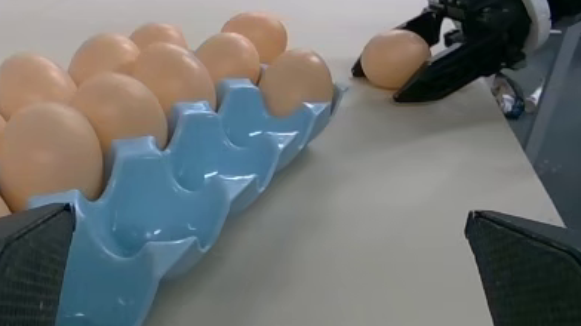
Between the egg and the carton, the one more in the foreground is the carton.
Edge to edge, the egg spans 42 millimetres.
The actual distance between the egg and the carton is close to 243 millimetres.
